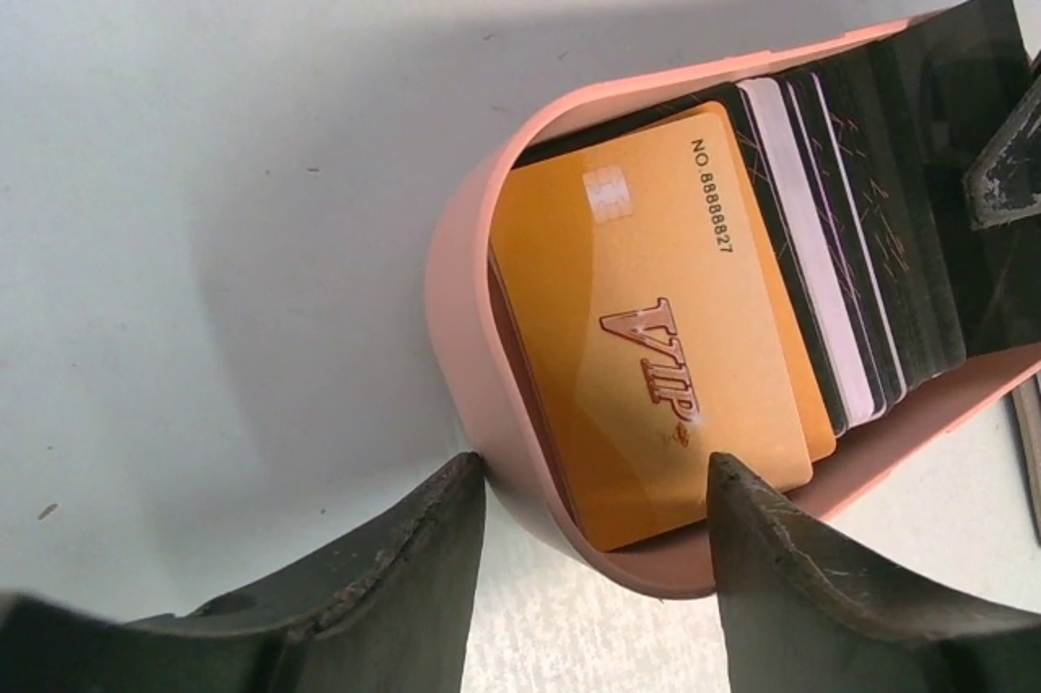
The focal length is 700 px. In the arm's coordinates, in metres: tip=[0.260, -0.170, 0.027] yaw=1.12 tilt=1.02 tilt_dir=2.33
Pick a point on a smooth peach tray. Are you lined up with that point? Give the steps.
Smooth peach tray: at (662, 568)
Going straight down, the gripper lands at: (588, 467)
Gap right in the image ≈ 0.011 m
Gap up in the image ≈ -0.021 m
Image right, in the arm's axes = (cos(yaw), sin(yaw)) = (cos(1.12), sin(1.12)) = (0.436, 0.900)
Image up, in the arm's axes = (-sin(yaw), cos(yaw)) = (-0.900, 0.436)
Move = gap right × image right + gap up × image up = 0.011 × (0.436, 0.900) + (-0.021) × (-0.900, 0.436) = (0.024, 0.001) m
Target = tip + move = (0.260, -0.170) + (0.024, 0.001) = (0.284, -0.169) m
Length of the move = √(0.024² + 0.001²) = 0.024 m
Lined up (within 0.02 m)? 0.024 ≥ 0.02, so no
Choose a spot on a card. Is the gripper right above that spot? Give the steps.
Card: at (630, 259)
Going straight down, the gripper lands at: (588, 467)
Gap right in the image ≈ 0.005 m
Gap up in the image ≈ 0.044 m
Image right, in the arm's axes = (cos(yaw), sin(yaw)) = (cos(1.12), sin(1.12)) = (0.436, 0.900)
Image up, in the arm's axes = (-sin(yaw), cos(yaw)) = (-0.900, 0.436)
Move = gap right × image right + gap up × image up = 0.005 × (0.436, 0.900) + 0.044 × (-0.900, 0.436) = (-0.037, 0.024) m
Target = tip + move = (0.260, -0.170) + (-0.037, 0.024) = (0.223, -0.146) m
Length of the move = √((-0.037)² + 0.024²) = 0.044 m
Lined up (within 0.02 m)? 0.044 ≥ 0.02, so no
